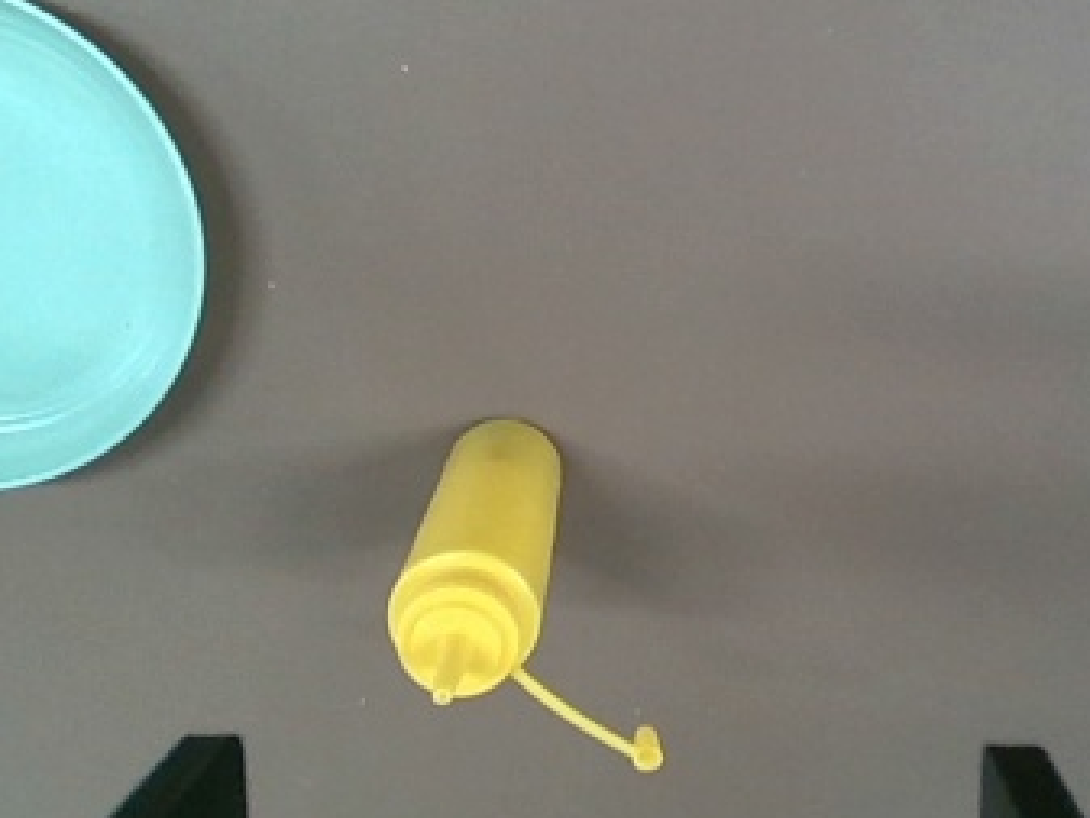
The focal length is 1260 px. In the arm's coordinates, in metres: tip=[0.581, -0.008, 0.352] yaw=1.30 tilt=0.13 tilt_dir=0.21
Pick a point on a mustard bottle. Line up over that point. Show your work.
Mustard bottle: pixel (480, 551)
Where the gripper would land: (618, 266)
Offset right in the image ≈ -0.045 m
Offset up in the image ≈ -0.065 m
Image right, in the arm's axes = (cos(yaw), sin(yaw)) = (cos(1.30), sin(1.30)) = (0.267, 0.964)
Image up, in the arm's axes = (-sin(yaw), cos(yaw)) = (-0.964, 0.267)
Move = offset right × image right + offset up × image up = -0.045 × (0.267, 0.964) + (-0.065) × (-0.964, 0.267) = (0.051, -0.061) m
New position = tip + move = (0.581, -0.008) + (0.051, -0.061) = (0.632, -0.069) m
Length of the move = √(0.051² + (-0.061)²) = 0.080 m
Lined up already (within 0.02 m)? 0.080 ≥ 0.02, so no
